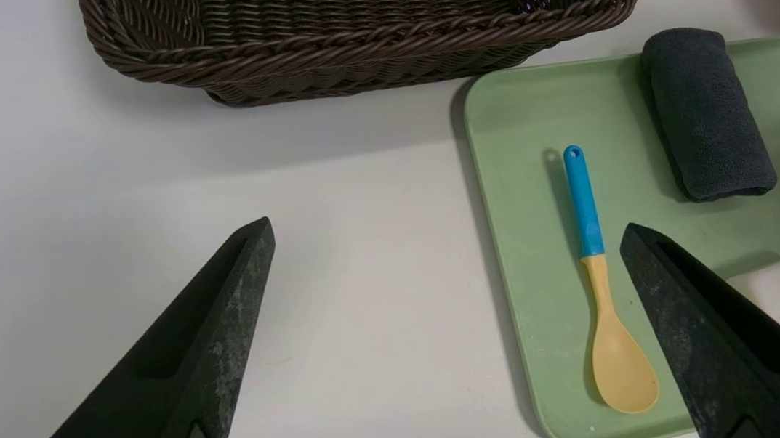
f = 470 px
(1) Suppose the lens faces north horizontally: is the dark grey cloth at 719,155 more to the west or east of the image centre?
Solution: East
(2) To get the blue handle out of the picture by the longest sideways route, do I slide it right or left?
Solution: Left
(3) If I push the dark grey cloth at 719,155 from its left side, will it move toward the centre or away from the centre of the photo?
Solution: Away from the centre
